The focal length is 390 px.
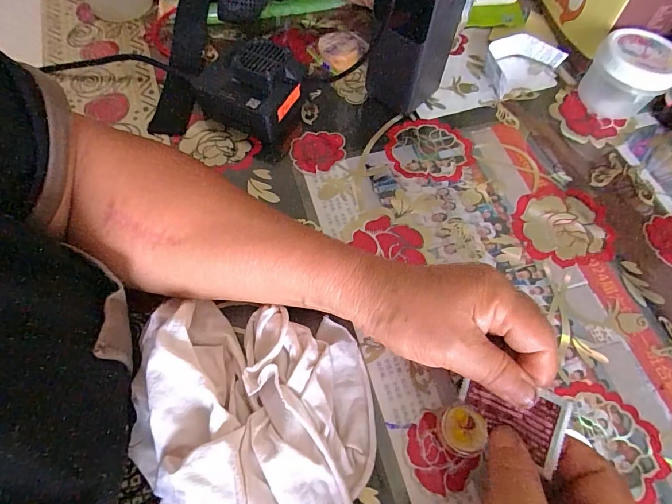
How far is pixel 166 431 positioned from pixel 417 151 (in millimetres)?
279

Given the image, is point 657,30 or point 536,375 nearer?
point 536,375

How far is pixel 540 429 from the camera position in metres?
0.192

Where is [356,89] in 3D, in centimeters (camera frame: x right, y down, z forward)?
(2.0, -15.6, 37.1)

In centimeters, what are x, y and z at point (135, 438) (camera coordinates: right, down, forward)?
(-11.3, 10.5, 21.7)

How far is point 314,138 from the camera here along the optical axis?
0.344 m

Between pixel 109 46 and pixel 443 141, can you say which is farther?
pixel 109 46

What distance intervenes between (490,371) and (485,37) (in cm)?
37.3

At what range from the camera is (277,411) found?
0.728ft

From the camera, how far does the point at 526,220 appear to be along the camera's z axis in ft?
1.016

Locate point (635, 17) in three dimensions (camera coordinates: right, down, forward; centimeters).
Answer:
(26.0, -20.4, 33.5)

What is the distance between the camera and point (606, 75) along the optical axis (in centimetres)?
33.1

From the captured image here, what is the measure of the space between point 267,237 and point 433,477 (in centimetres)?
17.2

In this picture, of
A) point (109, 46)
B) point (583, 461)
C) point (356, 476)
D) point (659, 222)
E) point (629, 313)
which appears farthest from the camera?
point (109, 46)

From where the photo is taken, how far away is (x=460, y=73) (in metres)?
0.379

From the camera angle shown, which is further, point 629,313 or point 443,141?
point 443,141

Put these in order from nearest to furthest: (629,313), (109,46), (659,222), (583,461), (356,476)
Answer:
(583,461) < (356,476) < (629,313) < (659,222) < (109,46)

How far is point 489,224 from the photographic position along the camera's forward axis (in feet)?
1.009

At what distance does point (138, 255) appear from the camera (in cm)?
22.9

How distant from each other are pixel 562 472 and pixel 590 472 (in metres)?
0.012

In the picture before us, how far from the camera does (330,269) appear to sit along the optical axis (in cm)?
21.8

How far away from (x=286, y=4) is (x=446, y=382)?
1.327ft

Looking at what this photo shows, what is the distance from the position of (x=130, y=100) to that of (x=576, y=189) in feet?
1.329
